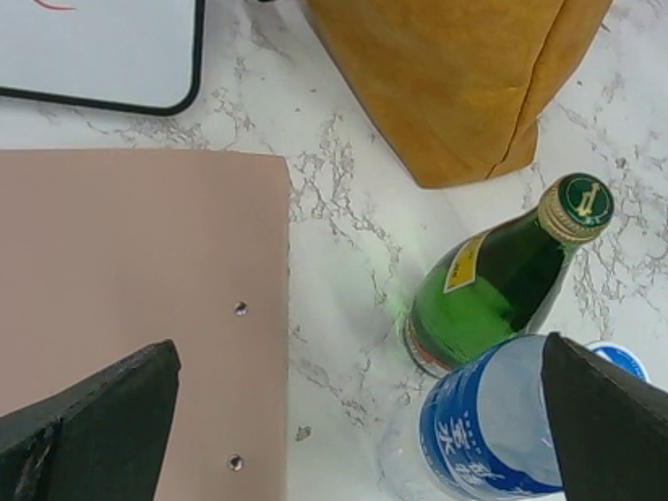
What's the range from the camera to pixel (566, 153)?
About 51 cm

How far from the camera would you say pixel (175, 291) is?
About 38 cm

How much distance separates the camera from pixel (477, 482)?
About 25 cm

